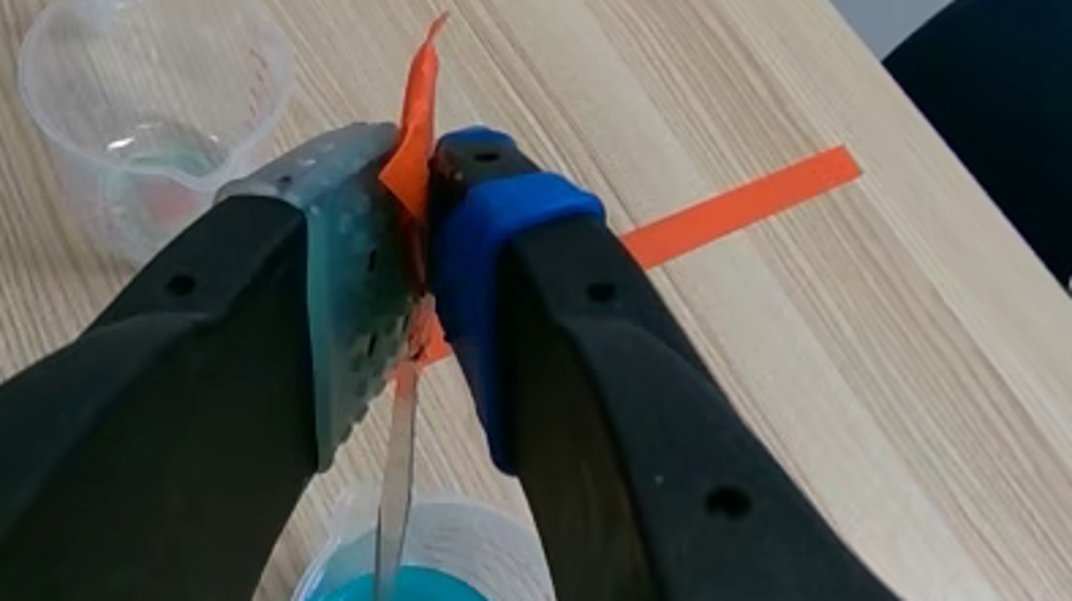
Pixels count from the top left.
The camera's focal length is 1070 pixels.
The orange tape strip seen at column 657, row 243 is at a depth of 50.4 centimeters.
